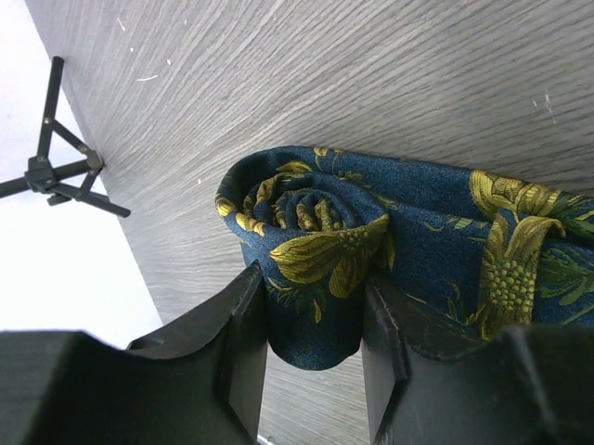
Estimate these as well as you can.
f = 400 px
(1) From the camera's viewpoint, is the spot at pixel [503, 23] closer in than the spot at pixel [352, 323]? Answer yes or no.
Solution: yes
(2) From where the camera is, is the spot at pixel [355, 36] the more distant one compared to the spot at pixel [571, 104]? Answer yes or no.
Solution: yes
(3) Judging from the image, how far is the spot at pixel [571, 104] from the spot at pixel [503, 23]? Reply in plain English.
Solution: The distance is about 25 mm.
